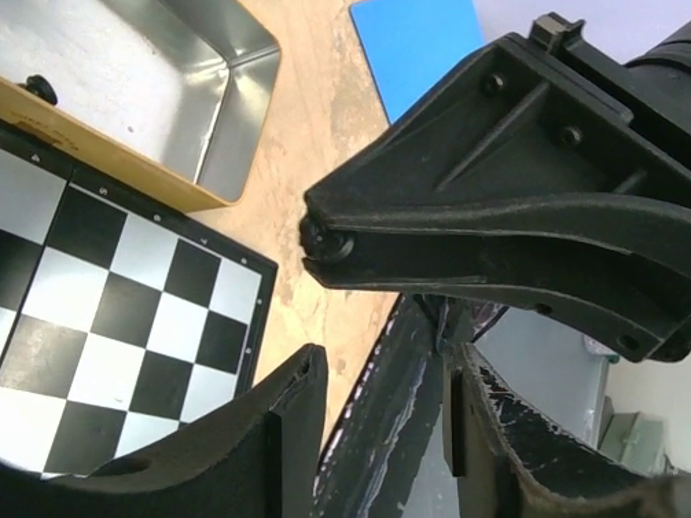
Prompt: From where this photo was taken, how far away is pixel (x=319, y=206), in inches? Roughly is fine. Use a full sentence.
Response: In this image, the depth of pixel (x=319, y=206) is roughly 6 in.

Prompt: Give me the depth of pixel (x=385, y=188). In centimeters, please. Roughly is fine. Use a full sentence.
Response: From the lens, pixel (x=385, y=188) is about 17 cm away.

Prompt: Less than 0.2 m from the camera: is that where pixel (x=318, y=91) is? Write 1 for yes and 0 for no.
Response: 0

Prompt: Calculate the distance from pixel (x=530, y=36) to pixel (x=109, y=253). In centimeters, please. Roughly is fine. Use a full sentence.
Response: The segment joining pixel (x=530, y=36) and pixel (x=109, y=253) has a length of 23 cm.

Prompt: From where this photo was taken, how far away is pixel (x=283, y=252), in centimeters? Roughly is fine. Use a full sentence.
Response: Relative to the camera, pixel (x=283, y=252) sits at a depth of 43 cm.

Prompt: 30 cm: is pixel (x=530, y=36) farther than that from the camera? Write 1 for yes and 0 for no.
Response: 0

